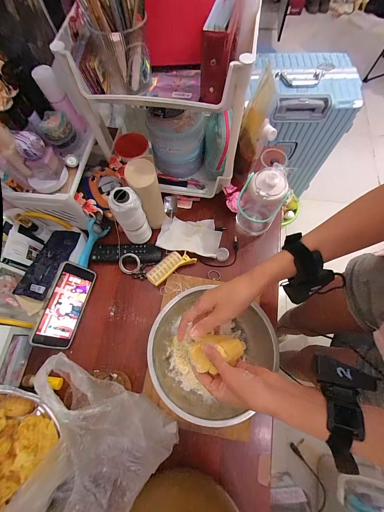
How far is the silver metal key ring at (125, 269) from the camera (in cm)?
54.3
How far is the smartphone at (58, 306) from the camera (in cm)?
49.1
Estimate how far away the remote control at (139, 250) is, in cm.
55.3
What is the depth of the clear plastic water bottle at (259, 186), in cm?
50.8
